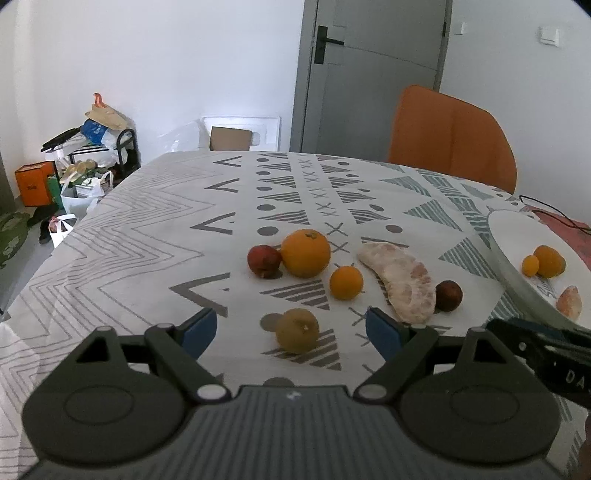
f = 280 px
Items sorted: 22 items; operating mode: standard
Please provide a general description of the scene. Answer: A table covered with a patterned cloth holds several pieces of fruit, with a black gripper in the foreground. A white plate with more fruit is on the right, and a chair stands behind the table. A grey door and white walls are visible in the background, with bags and other items piled at the left.
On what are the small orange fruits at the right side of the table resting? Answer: They are resting on a white plate.
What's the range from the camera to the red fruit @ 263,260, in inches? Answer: About 8 in from the camera.
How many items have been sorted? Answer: A total of 22 items have been sorted.
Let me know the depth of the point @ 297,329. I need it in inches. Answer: Depth: 6 in.
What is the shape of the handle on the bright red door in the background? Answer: The door is grey rather than bright red, and it has a straight black lever handle.
